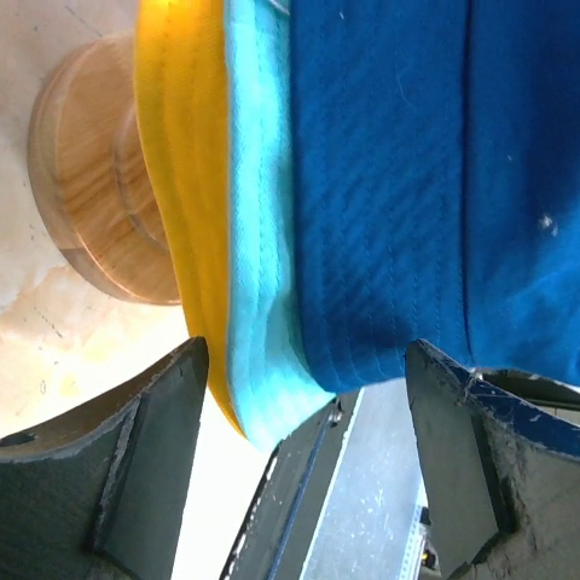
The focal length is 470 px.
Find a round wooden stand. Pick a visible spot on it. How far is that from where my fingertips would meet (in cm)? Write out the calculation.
Where the fingertips would meet: at (307, 351), depth ≈ 14.9 cm
Round wooden stand: at (93, 199), depth ≈ 22.8 cm
Forward = object depth - fingertip depth = 22.8 - 14.9 = 7.9 cm
Right of the fingertips ≈ -10.3 cm
Down from the fingertips ≈ -6.3 cm
Distance = √(forward² + right² + down²) = √(7.9² + (-10.3)² + (-6.3)²) = 14.4 cm
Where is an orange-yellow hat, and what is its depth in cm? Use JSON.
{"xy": [184, 181], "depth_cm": 13.8}
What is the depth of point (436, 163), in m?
0.136
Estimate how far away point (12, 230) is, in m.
0.214
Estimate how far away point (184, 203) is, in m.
0.139
